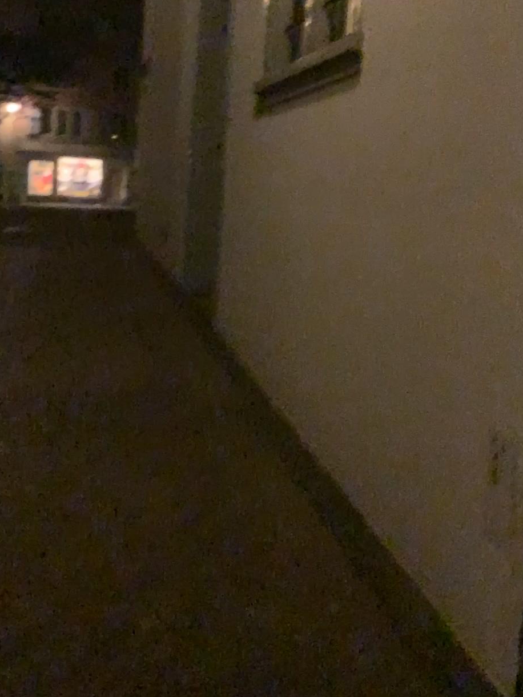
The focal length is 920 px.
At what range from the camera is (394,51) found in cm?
301

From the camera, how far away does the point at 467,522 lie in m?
2.47

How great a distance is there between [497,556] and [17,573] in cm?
174

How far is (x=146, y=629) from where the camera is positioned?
295 centimetres

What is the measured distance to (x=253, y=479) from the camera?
4195 millimetres

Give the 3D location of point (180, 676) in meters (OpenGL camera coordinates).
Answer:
(-0.23, -0.93, -2.72)

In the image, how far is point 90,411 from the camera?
5.01 metres

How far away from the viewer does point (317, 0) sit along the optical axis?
4152 millimetres

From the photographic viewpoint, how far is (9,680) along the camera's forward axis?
2.67 metres

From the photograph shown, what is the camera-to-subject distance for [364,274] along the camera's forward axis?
324cm

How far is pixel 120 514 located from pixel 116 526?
118 mm

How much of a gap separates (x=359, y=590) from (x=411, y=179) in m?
1.41

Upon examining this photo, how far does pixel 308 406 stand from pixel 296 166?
114 centimetres

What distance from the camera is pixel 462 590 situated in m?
2.49

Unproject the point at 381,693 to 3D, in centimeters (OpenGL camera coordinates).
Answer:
(34, -96, -270)

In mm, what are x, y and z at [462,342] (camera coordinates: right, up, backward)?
(543, 18, -2499)
